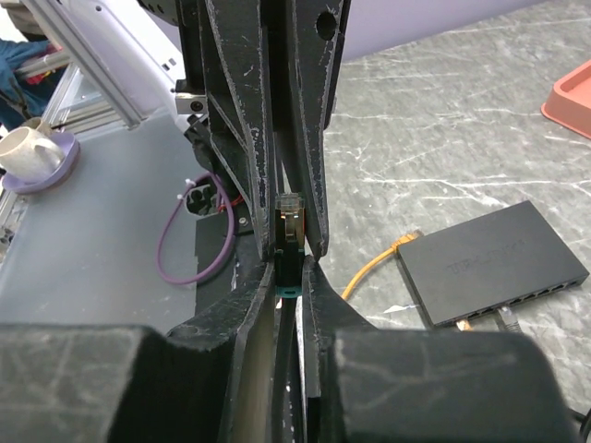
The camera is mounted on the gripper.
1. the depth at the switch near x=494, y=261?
37.9 centimetres
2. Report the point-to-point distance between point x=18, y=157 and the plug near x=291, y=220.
74.8 centimetres
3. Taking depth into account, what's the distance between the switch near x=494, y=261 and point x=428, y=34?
52.5 centimetres
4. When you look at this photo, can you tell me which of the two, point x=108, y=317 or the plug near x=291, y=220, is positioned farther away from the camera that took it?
point x=108, y=317
